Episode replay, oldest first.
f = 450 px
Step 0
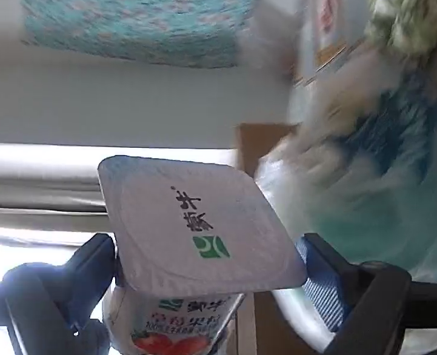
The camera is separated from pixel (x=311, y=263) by 4.7 in.
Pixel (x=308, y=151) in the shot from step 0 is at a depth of 13.5 in.
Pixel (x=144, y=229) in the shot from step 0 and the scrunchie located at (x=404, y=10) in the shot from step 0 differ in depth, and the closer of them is pixel (x=144, y=229) in the shot from step 0.
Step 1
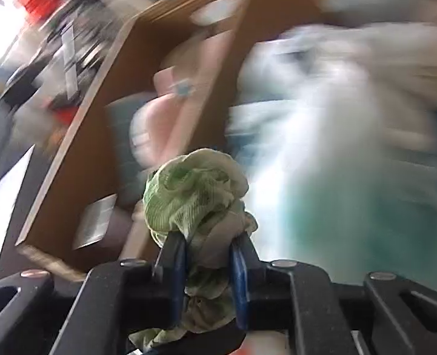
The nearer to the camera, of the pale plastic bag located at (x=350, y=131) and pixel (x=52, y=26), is the pale plastic bag located at (x=350, y=131).
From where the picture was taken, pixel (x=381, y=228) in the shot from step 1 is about 9.8 in away.
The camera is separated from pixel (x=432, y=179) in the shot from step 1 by 9.8 in.
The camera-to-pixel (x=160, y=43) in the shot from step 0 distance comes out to 81.3 in.
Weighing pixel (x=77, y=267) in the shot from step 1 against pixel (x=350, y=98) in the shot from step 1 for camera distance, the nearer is pixel (x=350, y=98) in the shot from step 1.
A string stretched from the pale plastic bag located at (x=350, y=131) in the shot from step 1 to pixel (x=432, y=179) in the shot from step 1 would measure 2.3 in.
